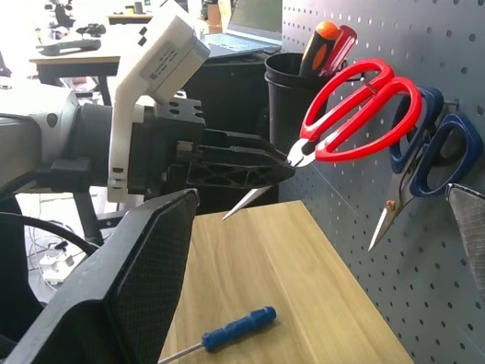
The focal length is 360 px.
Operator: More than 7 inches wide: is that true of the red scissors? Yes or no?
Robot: no
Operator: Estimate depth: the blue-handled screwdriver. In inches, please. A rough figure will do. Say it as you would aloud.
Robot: sixteen inches
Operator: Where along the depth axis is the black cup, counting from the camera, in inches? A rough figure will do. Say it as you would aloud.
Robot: fifteen inches
